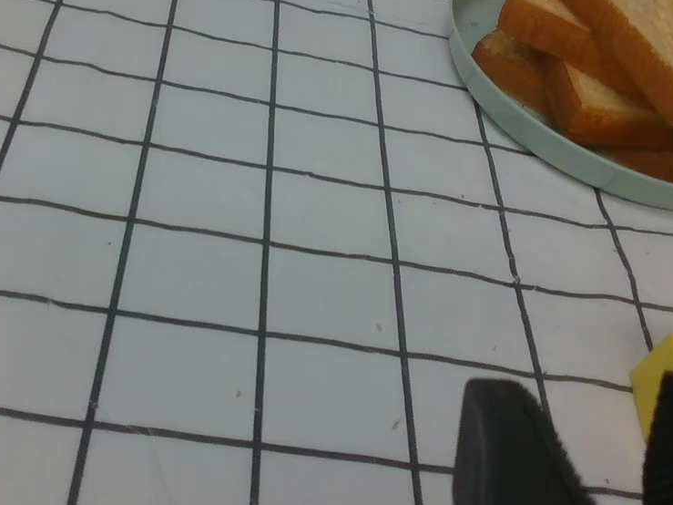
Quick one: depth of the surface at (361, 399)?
259mm.
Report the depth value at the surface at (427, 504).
242mm.
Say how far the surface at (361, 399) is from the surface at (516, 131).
163mm.
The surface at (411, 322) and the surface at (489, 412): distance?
180mm.
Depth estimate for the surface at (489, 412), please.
106mm.
